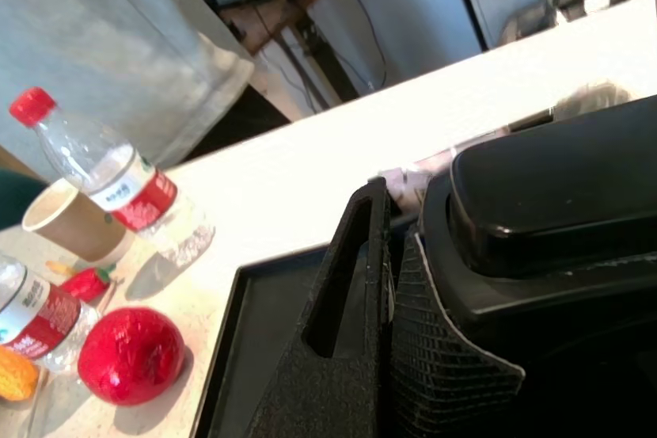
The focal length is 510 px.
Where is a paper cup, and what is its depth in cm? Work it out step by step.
Position in the image: (66, 220)
Endpoints: (36, 199), (124, 256)
Size in pixels = sqrt((124 - 36)**2 + (256 - 199)**2) = 105 px
Physical size ~ 11.8 cm
Depth = focal length * physical size / size in pixels = 510 * 11.8 / 105 = 57.3 cm
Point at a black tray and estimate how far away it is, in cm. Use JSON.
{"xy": [259, 315], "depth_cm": 44.2}
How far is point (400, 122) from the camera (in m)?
0.53
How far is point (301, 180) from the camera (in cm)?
54.4
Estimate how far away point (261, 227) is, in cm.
52.4
